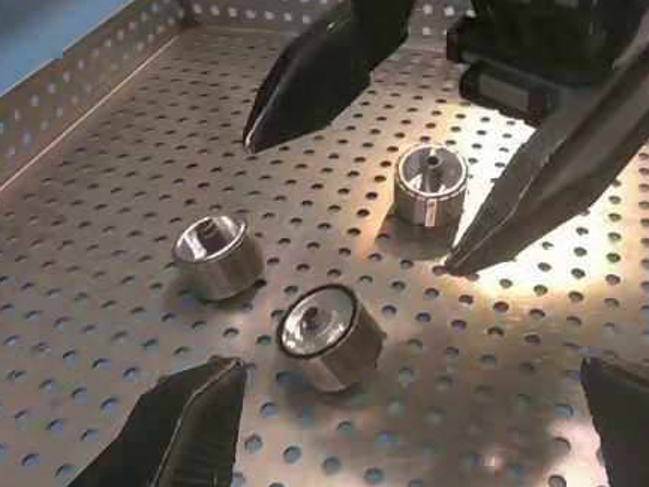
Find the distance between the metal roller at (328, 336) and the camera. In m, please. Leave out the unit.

0.21

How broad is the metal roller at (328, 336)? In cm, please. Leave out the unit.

3

